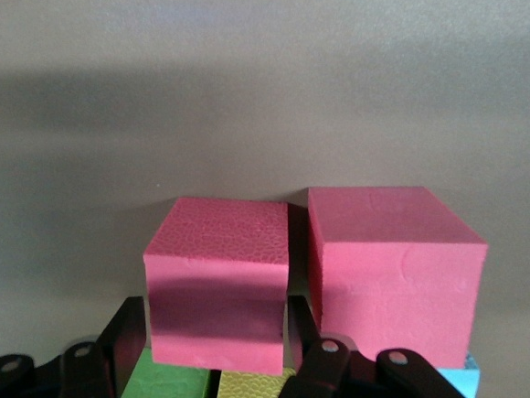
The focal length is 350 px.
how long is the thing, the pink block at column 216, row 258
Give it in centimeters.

8.1

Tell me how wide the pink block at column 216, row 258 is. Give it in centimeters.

5.7

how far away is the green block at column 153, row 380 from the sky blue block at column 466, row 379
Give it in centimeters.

17.1

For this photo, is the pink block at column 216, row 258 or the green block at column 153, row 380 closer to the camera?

pink block

